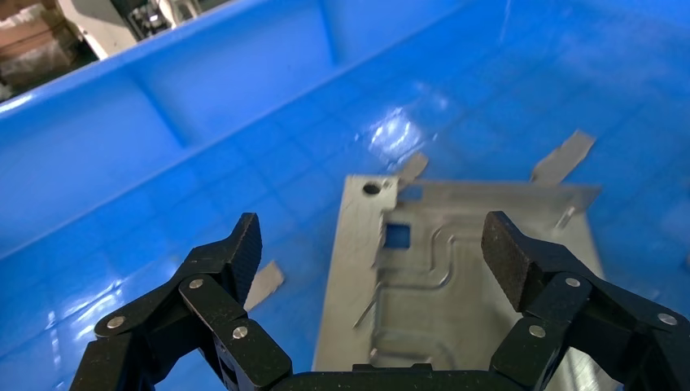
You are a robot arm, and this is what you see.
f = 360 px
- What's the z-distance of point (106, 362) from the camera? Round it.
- 0.08 meters
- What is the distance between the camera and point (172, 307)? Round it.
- 0.11 meters
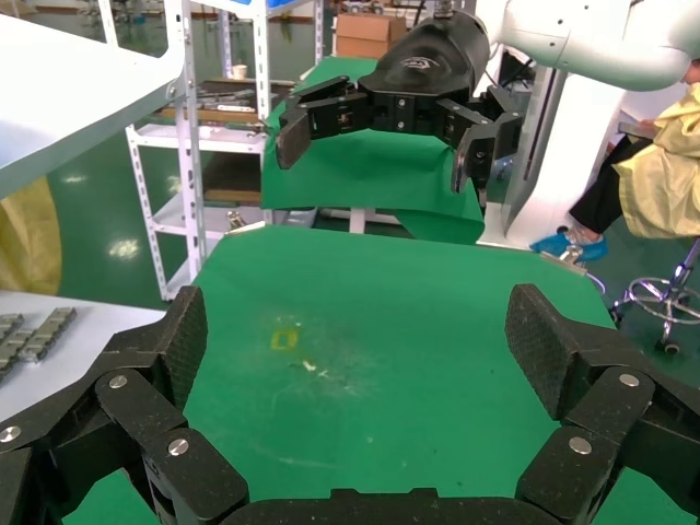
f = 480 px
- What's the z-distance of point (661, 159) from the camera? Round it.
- 1.46 meters
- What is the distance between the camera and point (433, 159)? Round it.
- 1.23 meters
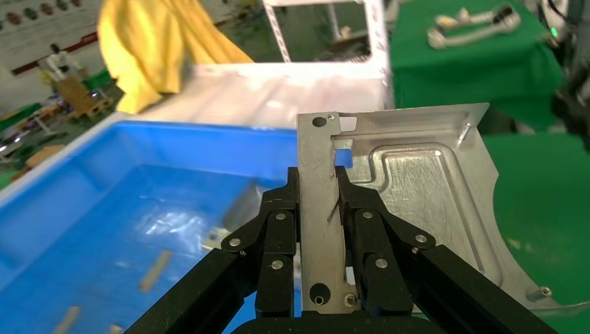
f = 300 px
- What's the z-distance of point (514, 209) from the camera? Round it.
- 0.54 meters
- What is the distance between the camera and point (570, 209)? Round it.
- 0.51 meters
